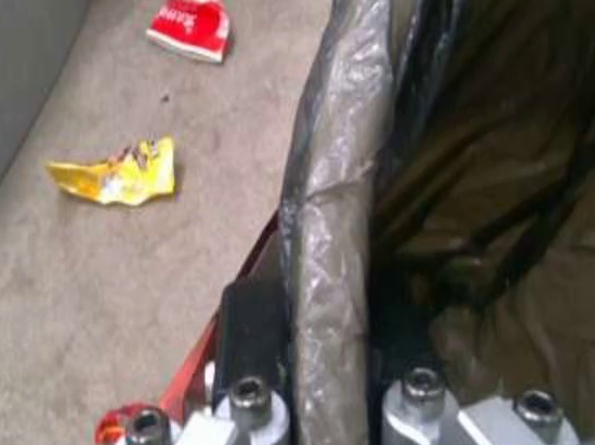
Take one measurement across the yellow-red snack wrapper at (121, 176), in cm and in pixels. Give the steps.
Actual size ≈ 18.0 cm
Edge pixels: (64, 190), (173, 165)
Apparent size = sqrt((173 - 64)^2 + (190 - 165)^2) = 112 px
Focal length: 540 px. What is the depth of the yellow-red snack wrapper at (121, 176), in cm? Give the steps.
Depth = focal length * actual size / apparent size = 540 * 18.0 / 112 = 86.8 cm
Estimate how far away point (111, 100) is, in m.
0.989
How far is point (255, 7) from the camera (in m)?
1.084
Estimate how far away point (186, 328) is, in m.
0.739
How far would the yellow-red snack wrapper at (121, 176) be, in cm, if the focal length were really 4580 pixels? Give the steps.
Depth = focal length * actual size / apparent size = 4580 * 18.0 / 112 = 736.1 cm
